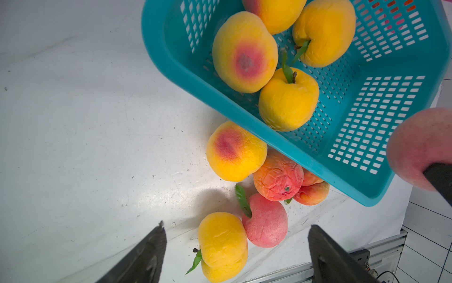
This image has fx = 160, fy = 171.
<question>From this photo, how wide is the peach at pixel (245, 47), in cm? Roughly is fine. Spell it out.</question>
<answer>seven centimetres</answer>
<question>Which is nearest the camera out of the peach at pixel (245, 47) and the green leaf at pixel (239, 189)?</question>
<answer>the peach</answer>
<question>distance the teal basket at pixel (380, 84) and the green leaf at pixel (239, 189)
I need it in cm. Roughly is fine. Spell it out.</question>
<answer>thirty-one centimetres</answer>
